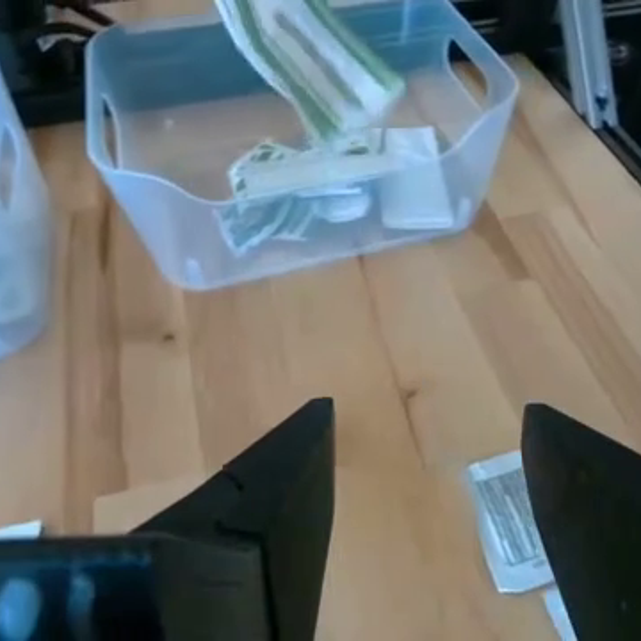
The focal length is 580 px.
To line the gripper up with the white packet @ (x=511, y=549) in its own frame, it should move 4 cm right and 10 cm down.
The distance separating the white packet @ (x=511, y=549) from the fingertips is 13 cm.
